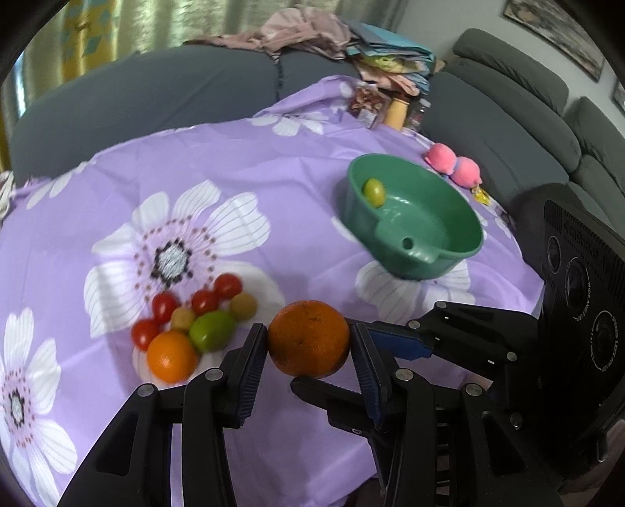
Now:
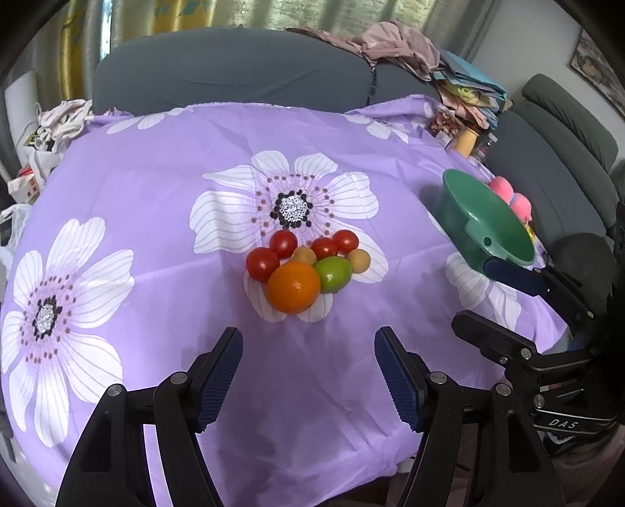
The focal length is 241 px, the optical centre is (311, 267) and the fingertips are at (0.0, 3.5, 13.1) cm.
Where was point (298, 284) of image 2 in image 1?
[166, 360]
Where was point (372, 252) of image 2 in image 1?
[264, 288]
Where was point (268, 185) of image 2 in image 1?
[145, 242]
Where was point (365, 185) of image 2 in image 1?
[251, 207]
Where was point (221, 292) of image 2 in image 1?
[114, 374]
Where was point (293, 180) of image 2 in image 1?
[169, 229]
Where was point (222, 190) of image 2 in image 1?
[105, 261]
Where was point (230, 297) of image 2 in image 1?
[120, 379]
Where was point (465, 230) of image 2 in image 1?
[375, 235]
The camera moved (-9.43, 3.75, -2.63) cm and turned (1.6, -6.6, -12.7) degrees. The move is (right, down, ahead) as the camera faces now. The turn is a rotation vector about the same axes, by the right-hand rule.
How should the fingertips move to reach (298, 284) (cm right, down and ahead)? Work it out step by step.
In image 1: (166, 360)
Lens distortion: too large to triangulate
Depth by eye: about 18.5 cm
Right of the camera = (x - centre x) * depth / focal length = (298 - 311) * 18.5 / 241 = -1.0 cm
Down from the camera = (y - centre y) * depth / focal length = (284 - 267) * 18.5 / 241 = 1.3 cm
Offset = (right, down, depth) - fingertips = (-1.0, 1.3, 18.5) - (0.0, 3.5, 13.1) = (-1.0, -2.2, 5.4) cm
Between the fingers? no
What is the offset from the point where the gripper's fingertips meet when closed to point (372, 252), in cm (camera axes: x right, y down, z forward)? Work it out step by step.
In image 1: (264, 288)
Lens distortion: small
With the camera's turn undone = (264, 288) rotated by (-1.6, 6.6, 12.7) degrees = (288, 287)
Parallax in x = 288 - 372 = -84 px
Pixels from centre = 288 - 311 = -23 px
Depth = (focal length * move right - pixels from centre * move ahead) / parallax = (241 * (-9.43) - (-23) * (-2.63)) / (-84) = (-2272.63 - 60.49) / (-84) = -2333.12 / (-84) = 27.8 cm
Right of the camera: about 7.2 cm
Down from the camera: about -1.8 cm
Offset = (right, down, depth) - fingertips = (7.2, -1.8, 27.8) - (0.0, 3.5, 13.1) = (7.2, -5.3, 14.7) cm
Between the fingers? no
